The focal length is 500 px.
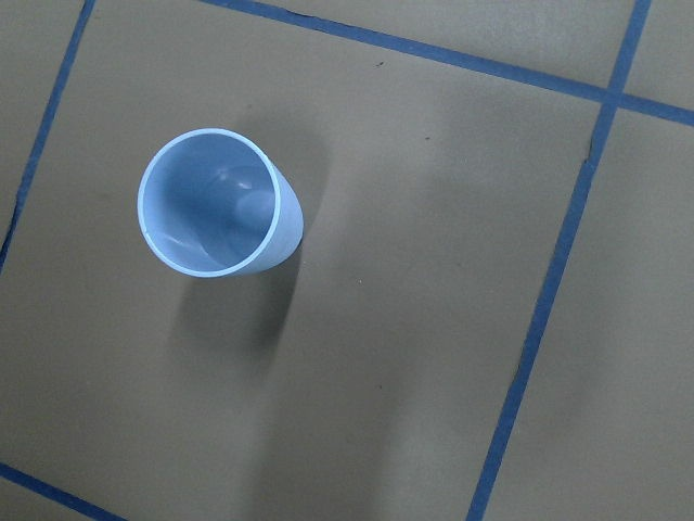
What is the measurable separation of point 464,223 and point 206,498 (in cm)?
26.5

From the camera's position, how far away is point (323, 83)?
1.188 feet

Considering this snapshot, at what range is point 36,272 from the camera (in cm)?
38.6

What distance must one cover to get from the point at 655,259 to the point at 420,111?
183 millimetres

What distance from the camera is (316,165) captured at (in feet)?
1.178

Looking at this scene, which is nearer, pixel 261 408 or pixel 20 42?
pixel 261 408

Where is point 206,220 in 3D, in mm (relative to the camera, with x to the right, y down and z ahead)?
(-92, -25, 326)

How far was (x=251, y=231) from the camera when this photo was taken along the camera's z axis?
35.4 centimetres

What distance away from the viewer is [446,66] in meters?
0.350

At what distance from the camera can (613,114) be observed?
33.2 centimetres

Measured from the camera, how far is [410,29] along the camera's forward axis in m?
0.356

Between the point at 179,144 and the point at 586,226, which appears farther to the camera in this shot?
the point at 586,226

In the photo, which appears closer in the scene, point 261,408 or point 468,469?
point 468,469

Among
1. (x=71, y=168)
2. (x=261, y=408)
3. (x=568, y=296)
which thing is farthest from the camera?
(x=71, y=168)

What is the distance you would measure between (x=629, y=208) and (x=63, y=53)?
0.434 m

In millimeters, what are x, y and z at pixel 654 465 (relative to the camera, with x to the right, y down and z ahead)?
(193, 130, 315)

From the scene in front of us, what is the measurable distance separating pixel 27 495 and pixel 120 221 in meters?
0.217

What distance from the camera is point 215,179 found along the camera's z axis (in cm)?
31.5

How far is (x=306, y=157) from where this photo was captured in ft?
1.183

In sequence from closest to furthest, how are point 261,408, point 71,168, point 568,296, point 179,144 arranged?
point 179,144, point 568,296, point 261,408, point 71,168

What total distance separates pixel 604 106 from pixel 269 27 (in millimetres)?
242

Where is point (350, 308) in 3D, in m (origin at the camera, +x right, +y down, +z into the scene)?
(0.002, 0.035, 0.349)

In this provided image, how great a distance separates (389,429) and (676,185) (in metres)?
0.247
